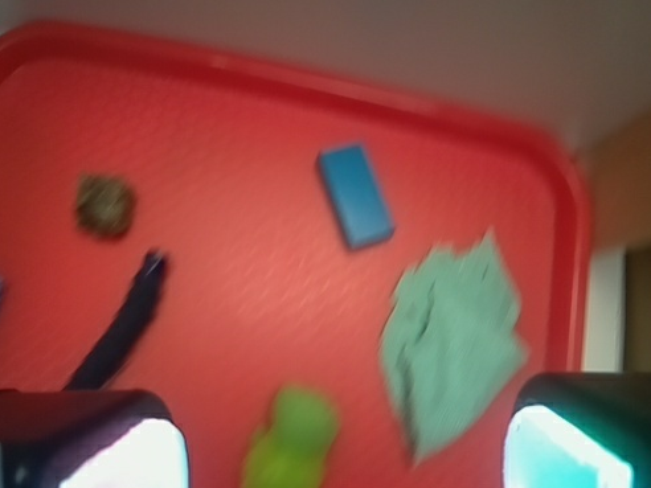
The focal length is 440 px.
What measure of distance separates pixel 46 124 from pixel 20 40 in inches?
2.47

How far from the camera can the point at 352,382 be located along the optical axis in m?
0.26

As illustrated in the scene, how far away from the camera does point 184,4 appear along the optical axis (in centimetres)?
26.1

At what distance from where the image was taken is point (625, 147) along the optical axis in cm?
26.7

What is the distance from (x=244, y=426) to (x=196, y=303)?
7.7cm

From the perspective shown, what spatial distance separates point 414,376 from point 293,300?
86mm

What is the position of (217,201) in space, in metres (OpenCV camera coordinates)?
(-0.067, -0.026, 0.273)

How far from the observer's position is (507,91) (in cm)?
28.0

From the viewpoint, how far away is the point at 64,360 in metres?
0.24

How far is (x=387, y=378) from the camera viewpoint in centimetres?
26.2

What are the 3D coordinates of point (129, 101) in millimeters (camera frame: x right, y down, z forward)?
(-127, -92, 280)

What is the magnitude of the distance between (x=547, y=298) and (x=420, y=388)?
10.9cm

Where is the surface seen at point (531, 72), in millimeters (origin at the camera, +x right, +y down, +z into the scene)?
(126, -106, 263)

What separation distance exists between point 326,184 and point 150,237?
11.3cm

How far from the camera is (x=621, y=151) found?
269mm

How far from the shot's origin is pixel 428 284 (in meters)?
0.28

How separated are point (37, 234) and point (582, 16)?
330 millimetres

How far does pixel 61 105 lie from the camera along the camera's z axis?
27.4 cm
